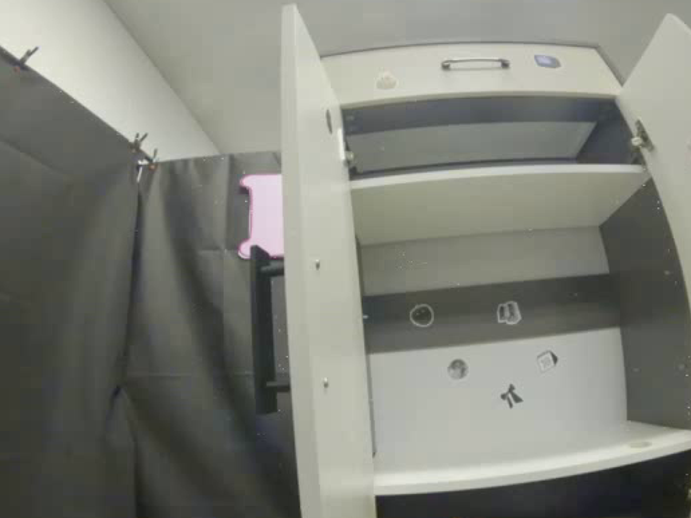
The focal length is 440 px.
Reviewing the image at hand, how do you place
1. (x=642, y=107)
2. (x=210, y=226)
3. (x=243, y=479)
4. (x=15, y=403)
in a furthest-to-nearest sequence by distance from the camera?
(x=210, y=226), (x=243, y=479), (x=15, y=403), (x=642, y=107)

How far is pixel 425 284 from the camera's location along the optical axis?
0.809 metres

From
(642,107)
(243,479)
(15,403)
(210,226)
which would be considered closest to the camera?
(642,107)

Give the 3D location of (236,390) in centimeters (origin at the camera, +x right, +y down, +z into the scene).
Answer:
(-28.6, 38.4, 103.8)

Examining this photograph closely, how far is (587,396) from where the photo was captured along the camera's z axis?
66.2cm

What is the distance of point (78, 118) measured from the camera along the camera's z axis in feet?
3.677

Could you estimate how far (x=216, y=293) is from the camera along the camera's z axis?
1.157m

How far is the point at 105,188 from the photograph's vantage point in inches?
47.26

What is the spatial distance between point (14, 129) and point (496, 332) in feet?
4.237

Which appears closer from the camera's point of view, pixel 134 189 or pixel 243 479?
pixel 243 479

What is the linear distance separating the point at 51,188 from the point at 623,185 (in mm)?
1303

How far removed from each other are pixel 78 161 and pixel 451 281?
1126 mm

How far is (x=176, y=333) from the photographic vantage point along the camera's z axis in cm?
110.9

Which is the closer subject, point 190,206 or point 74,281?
point 74,281

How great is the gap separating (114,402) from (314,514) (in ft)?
3.255

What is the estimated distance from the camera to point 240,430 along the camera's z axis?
3.257 feet

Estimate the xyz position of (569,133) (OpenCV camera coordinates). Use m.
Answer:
(0.408, -0.276, 0.681)

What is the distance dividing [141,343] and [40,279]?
0.369 metres

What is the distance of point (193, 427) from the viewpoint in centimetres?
99.8

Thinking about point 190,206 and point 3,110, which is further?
point 190,206

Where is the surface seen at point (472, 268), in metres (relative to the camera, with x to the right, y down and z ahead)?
(0.244, 0.016, 0.802)

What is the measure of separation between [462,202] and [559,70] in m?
0.326

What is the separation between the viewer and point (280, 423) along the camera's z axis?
39.27 inches
